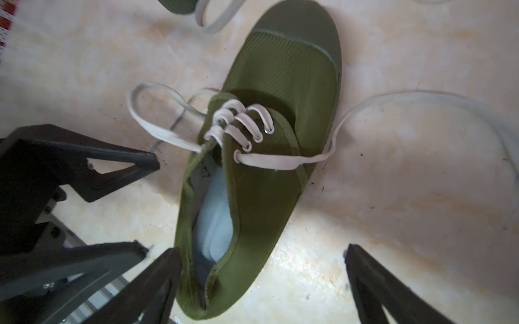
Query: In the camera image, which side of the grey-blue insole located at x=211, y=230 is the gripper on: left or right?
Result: right
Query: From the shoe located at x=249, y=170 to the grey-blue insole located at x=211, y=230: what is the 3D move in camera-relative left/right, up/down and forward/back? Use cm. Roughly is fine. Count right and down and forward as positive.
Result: -3, 5, 3
